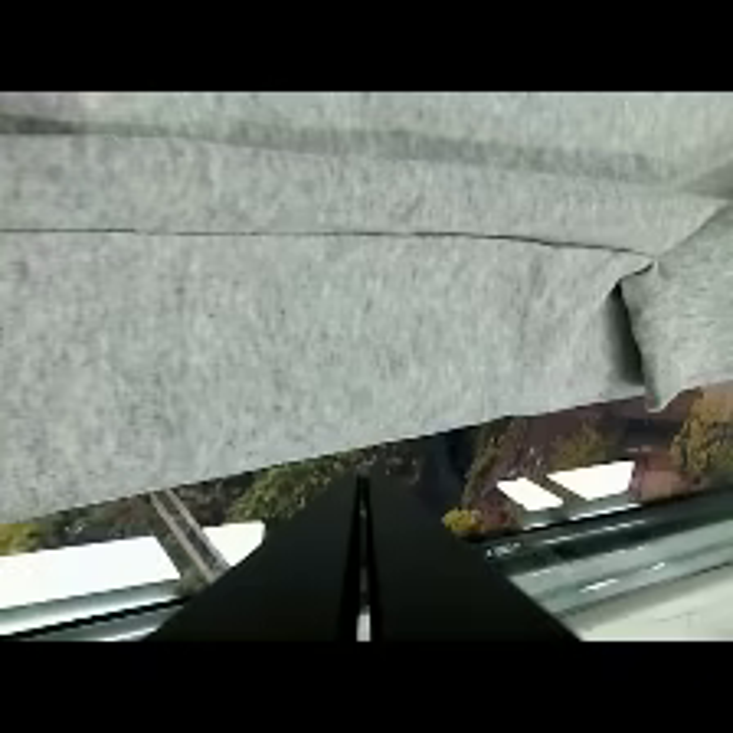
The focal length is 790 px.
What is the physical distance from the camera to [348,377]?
245 millimetres

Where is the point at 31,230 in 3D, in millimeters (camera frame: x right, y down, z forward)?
(-74, -35, 188)

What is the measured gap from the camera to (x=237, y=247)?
217mm

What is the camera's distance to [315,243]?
0.759 feet

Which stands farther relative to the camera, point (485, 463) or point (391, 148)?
point (485, 463)

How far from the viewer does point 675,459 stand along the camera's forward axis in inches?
18.81

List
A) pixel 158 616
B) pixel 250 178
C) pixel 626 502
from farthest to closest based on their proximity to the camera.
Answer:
pixel 626 502, pixel 158 616, pixel 250 178

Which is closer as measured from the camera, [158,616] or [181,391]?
[181,391]

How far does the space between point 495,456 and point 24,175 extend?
264 millimetres

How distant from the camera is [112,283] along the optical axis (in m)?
0.200

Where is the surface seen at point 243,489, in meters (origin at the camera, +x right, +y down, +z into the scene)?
(-0.036, 0.041, 0.290)

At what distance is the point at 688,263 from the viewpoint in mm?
318

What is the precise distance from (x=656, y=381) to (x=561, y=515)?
14.5cm

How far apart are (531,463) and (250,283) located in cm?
22.8

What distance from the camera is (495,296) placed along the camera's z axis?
0.895ft

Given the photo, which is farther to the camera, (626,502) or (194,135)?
(626,502)

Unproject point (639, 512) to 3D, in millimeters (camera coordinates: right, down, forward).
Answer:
(181, 81, 479)

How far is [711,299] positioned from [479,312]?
123 millimetres

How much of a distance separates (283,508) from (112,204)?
0.486 feet

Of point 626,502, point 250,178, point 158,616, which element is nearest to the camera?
point 250,178

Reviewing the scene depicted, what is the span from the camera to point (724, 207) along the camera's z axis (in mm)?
337

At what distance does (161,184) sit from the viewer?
198 millimetres
